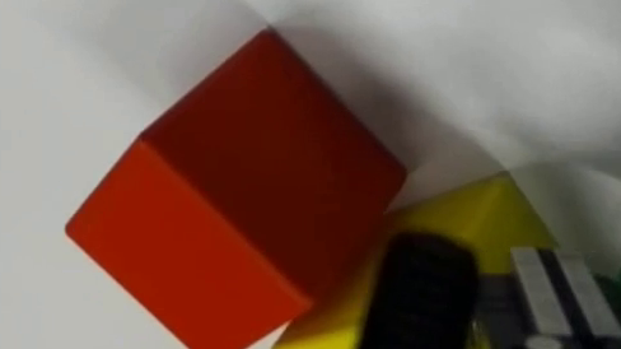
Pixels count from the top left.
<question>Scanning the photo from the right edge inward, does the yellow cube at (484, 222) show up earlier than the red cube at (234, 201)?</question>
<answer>yes</answer>
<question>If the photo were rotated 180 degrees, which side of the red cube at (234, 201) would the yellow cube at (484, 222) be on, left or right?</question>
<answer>left</answer>
